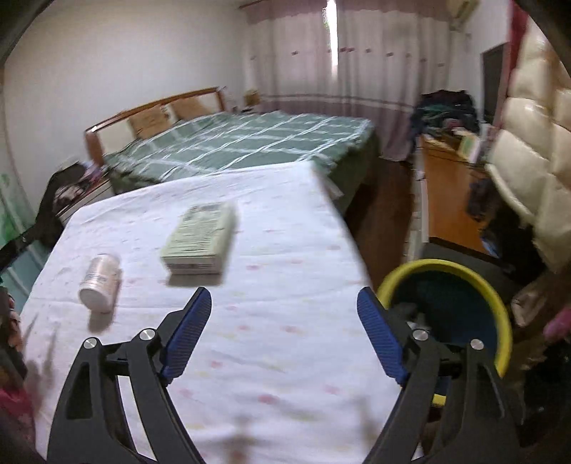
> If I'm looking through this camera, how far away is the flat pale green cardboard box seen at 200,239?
From where the picture was taken, the flat pale green cardboard box seen at 200,239 is about 25.3 centimeters away.
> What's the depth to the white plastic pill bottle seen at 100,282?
The z-distance from the camera to the white plastic pill bottle seen at 100,282 is 19.0 centimeters.
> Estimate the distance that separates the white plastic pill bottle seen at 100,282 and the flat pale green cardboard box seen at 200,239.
In the real scene, the white plastic pill bottle seen at 100,282 and the flat pale green cardboard box seen at 200,239 are separated by 14.4 centimeters, point to point.
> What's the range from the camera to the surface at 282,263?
The image puts the surface at 282,263 at a depth of 25.7 centimeters.
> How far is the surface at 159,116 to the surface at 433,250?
distance from the surface at 159,116 to the surface at 433,250 is roughly 267.1 centimeters
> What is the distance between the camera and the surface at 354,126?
The estimated depth of the surface at 354,126 from the camera is 158.9 centimeters.
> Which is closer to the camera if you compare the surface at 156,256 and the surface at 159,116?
Comparing how far the surface at 156,256 and the surface at 159,116 are from the camera, the nearer is the surface at 156,256.
